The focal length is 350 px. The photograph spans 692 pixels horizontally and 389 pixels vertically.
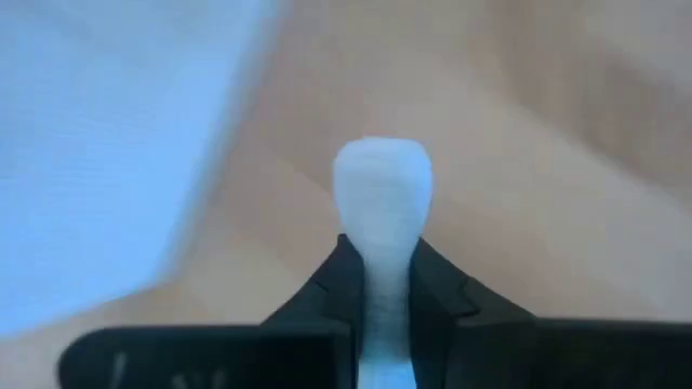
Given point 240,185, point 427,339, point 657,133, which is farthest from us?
point 240,185

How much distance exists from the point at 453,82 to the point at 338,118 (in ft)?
0.20

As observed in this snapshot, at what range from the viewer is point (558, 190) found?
16.3cm

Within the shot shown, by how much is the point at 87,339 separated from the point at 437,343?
0.06 m

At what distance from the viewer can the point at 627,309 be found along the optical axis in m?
0.15

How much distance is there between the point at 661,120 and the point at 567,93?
4.0 cm

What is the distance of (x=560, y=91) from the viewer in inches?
6.54

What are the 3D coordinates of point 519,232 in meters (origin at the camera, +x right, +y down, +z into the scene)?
(0.083, 0.019, 0.165)

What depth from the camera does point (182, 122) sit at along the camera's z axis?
206 millimetres

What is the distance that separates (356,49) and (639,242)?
16.6cm

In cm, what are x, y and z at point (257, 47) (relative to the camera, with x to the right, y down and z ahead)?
(-5.2, -8.7, 20.7)

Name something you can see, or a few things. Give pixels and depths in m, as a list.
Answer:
- small white tube (381, 195): 0.100 m

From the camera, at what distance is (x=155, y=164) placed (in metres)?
0.21

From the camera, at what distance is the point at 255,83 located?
205 millimetres

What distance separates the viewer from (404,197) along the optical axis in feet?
0.33

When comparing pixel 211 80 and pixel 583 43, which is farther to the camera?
pixel 211 80

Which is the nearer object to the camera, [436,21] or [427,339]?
[427,339]

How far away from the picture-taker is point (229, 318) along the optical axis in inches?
7.78
